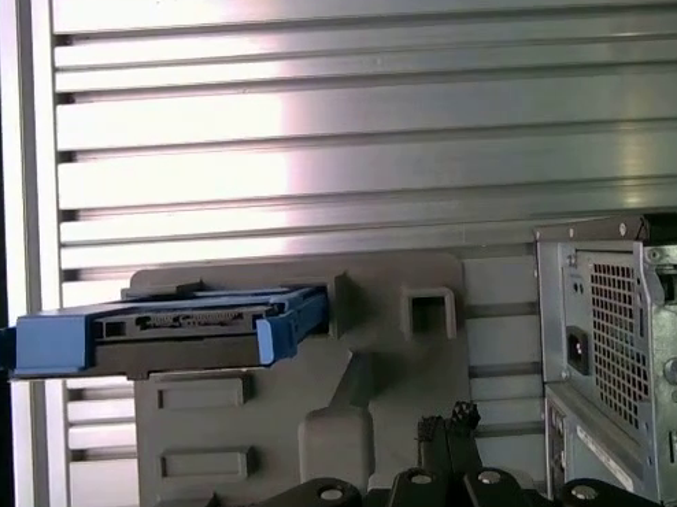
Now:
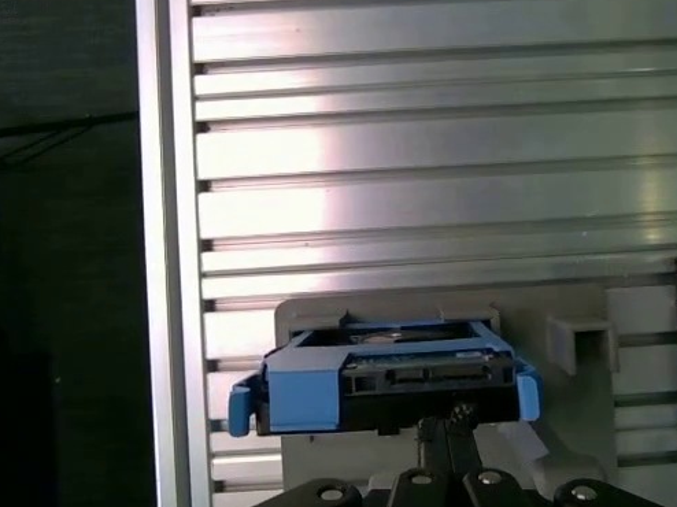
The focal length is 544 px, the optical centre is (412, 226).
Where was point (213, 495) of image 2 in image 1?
[70, 464]
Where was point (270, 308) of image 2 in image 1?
[128, 278]
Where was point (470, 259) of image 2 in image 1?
[327, 229]
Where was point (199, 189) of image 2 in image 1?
[60, 160]
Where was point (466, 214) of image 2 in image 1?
[323, 184]
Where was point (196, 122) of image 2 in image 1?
[57, 93]
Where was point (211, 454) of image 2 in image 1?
[69, 422]
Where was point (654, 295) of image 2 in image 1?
[516, 265]
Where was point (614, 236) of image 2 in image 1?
[473, 206]
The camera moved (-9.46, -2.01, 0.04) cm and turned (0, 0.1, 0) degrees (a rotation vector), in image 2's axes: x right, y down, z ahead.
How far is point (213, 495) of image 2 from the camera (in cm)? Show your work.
In image 1: (70, 464)
Lens distortion: small
With the camera's turn undone = (70, 464) rotated by (0, -0.1, 0) degrees = (69, 464)
Shift in x = 69 - 213 = -144 px
Pixels from centre = 69 - 412 = -343 px
Depth = (focal length × move right - pixels from centre × move ahead) / shift = (544 × (-9.46) - (-343) × 0.04) / (-144) = (-5146.24 - (-13.72)) / (-144) = -5132.52 / (-144) = 35.6 cm
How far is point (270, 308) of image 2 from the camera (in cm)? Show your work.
In image 1: (128, 278)
Lens distortion: small
With the camera's turn undone = (128, 278) rotated by (0, -0.1, 0) degrees = (127, 278)
Shift in x = 127 - 270 = -143 px
Pixels from centre = 127 - 412 = -285 px
Depth = (focal length × move right - pixels from centre × move ahead) / shift = (544 × (-9.46) - (-285) × 0.04) / (-143) = (-5146.24 - (-11.4)) / (-143) = -5134.84 / (-143) = 35.9 cm
